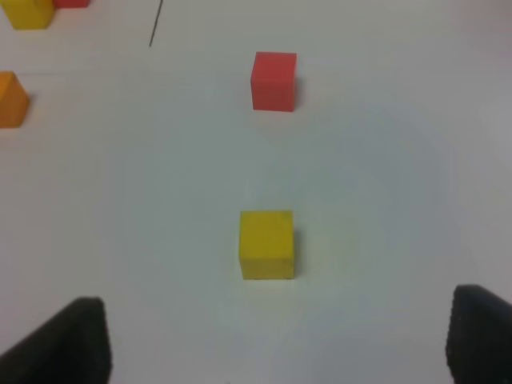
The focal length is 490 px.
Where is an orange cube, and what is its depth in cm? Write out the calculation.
Location: (10, 99)
Edges: (14, 74), (14, 127)
Span in pixels = 127 - 74 = 53 px
True span ≈ 5.1 cm
Depth = focal length × true span / span in pixels = 490 × 5.1 / 53 = 47.2 cm
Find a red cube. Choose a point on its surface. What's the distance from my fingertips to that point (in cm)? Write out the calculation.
Where the fingertips would meet: pixel (267, 314), depth ≈ 12.0 cm
Red cube: pixel (274, 80), depth ≈ 45.6 cm
Ahead = object depth - fingertip depth = 45.6 - 12.0 = 33.6 cm
Right of the fingertips ≈ 1.3 cm
Down from the fingertips ≈ -13.5 cm
Total distance = √(ahead² + right² + down²) = √(33.6² + 1.3² + (-13.5)²) = 36.2 cm
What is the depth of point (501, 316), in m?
0.098
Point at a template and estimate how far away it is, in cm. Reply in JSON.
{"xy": [28, 12], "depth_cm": 56.5}
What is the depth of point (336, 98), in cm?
49.5
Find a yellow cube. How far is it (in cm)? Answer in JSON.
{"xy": [266, 244], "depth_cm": 35.2}
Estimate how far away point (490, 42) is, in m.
0.536
